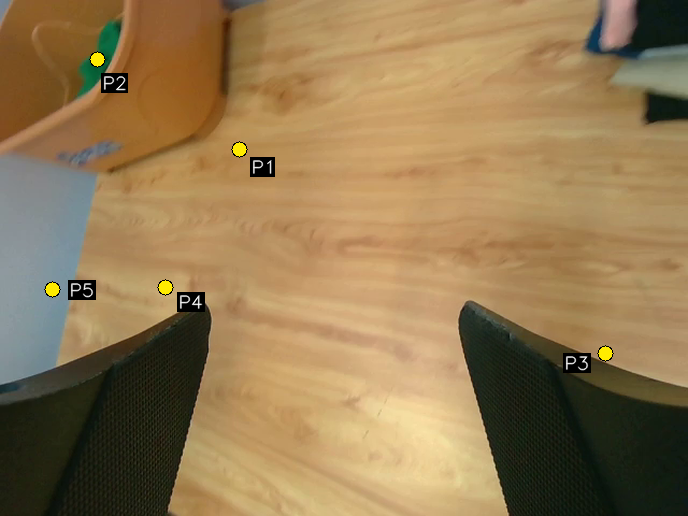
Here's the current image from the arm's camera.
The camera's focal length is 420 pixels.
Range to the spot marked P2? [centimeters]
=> around 71.2 cm
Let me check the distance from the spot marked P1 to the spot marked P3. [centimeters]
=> around 47.6 cm
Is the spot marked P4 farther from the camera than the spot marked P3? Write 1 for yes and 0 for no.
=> 1
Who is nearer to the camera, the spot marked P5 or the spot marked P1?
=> the spot marked P1
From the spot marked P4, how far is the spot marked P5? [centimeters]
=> around 31.3 cm
